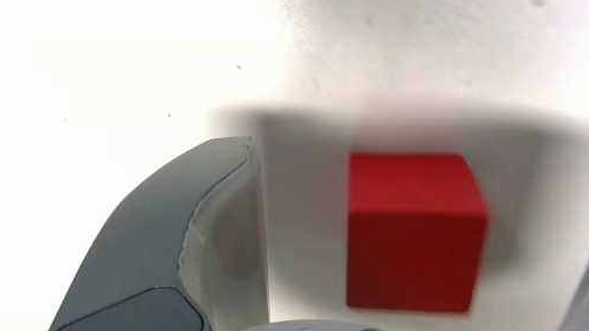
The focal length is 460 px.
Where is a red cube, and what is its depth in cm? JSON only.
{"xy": [416, 206], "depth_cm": 12.9}
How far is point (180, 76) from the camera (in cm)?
16.2
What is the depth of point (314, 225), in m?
0.184
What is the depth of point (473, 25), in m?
0.137
